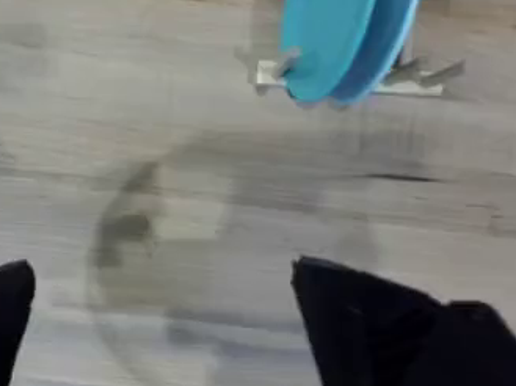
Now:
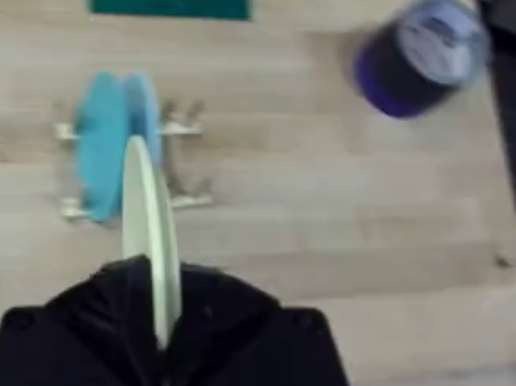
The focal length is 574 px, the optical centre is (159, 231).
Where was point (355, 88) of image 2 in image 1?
out of view
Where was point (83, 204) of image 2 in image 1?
[283, 72]
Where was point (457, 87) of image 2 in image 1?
out of view
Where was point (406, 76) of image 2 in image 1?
out of view
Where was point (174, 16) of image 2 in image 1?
out of view
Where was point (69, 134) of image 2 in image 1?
out of view
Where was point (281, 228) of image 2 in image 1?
out of view
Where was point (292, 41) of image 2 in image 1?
out of view
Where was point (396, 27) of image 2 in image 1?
out of view
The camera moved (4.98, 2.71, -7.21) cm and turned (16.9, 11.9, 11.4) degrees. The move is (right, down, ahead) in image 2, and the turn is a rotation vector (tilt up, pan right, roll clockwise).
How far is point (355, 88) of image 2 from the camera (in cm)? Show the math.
In image 1: out of view, so can't triangulate
Depth ~ 58.3 cm
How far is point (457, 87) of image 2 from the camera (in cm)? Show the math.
In image 1: out of view, so can't triangulate
Depth ~ 52.5 cm
